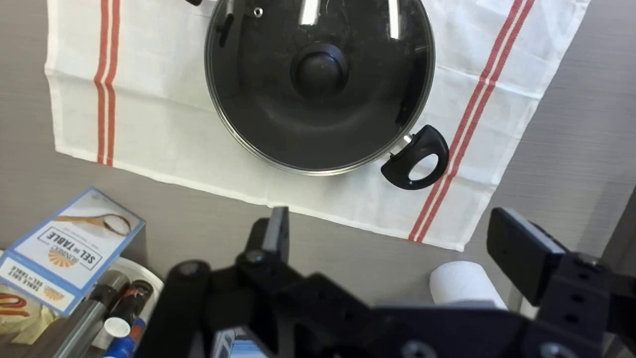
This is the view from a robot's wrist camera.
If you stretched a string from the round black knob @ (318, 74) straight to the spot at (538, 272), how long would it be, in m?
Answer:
Best guess: 0.259 m.
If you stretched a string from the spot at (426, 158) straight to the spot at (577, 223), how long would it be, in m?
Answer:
Best guess: 0.297 m.
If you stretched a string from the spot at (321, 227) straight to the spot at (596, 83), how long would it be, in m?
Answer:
Best guess: 0.429 m.
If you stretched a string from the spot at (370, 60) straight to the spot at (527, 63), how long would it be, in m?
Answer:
Best guess: 0.222 m.
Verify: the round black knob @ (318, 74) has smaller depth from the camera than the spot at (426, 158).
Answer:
Yes
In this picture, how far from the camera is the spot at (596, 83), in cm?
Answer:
Somewhere near 48.3 cm.
